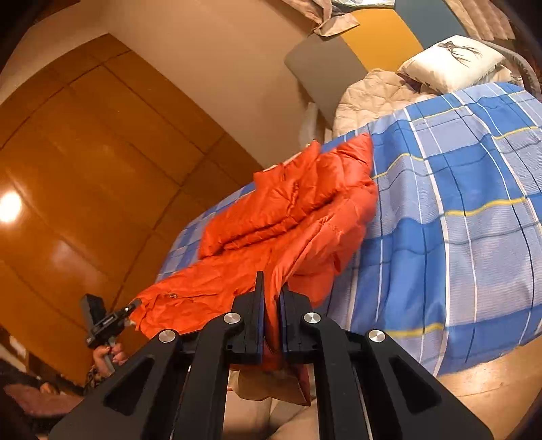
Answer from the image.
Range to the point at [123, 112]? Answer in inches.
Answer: Approximately 43.2 in.
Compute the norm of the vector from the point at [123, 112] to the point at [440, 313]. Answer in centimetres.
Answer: Approximately 185.0 cm.
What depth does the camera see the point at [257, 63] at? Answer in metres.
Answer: Approximately 1.198 m.
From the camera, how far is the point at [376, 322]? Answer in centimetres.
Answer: Approximately 22.2 cm.
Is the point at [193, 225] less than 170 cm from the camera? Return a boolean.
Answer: True
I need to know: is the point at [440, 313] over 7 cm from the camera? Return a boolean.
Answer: True
